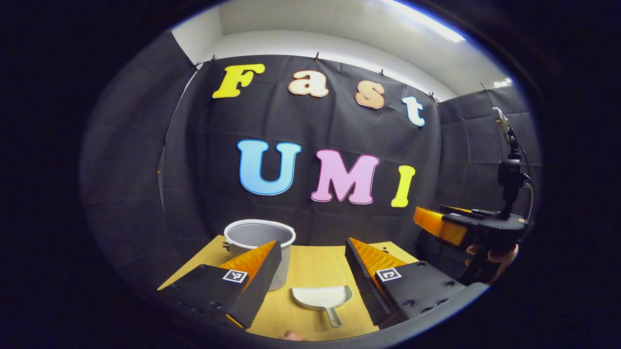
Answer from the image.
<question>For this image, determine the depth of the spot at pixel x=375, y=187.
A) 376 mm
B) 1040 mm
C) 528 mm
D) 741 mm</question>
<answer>C</answer>
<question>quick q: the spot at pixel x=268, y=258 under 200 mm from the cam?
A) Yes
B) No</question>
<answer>A</answer>
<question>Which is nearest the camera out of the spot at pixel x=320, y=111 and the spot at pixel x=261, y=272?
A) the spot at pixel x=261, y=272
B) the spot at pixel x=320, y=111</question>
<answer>A</answer>
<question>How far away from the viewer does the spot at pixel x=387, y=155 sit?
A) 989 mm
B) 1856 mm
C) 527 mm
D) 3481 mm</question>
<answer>C</answer>
